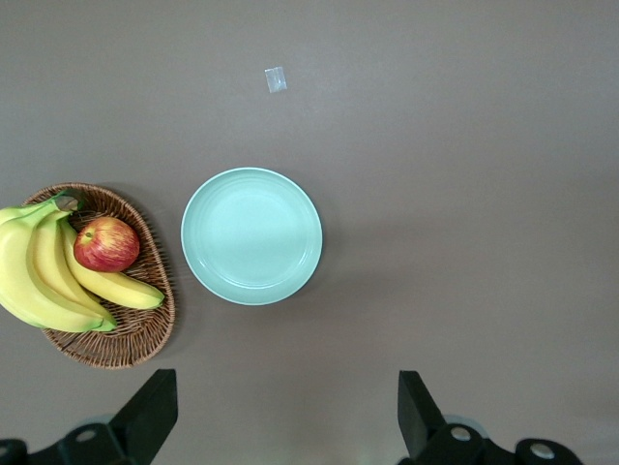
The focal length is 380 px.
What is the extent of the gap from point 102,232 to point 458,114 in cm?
50.3

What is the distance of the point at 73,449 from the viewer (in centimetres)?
9.8

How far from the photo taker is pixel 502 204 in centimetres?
54.0

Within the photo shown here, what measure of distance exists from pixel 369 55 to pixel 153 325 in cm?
49.8

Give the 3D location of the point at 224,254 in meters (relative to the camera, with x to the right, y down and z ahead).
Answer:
(-0.129, 0.026, 0.552)

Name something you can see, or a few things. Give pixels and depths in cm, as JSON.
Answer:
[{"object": "small pale scrap", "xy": [276, 80], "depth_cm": 50.5}]

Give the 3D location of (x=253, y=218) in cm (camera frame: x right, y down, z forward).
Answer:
(-8.5, -2.6, 54.2)

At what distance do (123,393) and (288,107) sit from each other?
1.716 feet

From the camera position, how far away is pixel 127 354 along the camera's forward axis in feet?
1.865

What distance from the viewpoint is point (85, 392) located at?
1.991ft

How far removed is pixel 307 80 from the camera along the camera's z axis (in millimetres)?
505

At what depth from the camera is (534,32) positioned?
49.1cm

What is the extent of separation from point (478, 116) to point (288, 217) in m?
0.298

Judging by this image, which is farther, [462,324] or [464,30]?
[462,324]

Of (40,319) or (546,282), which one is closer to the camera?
(40,319)

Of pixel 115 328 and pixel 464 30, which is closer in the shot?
pixel 464 30

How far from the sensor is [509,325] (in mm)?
581

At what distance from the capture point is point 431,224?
54.7 centimetres
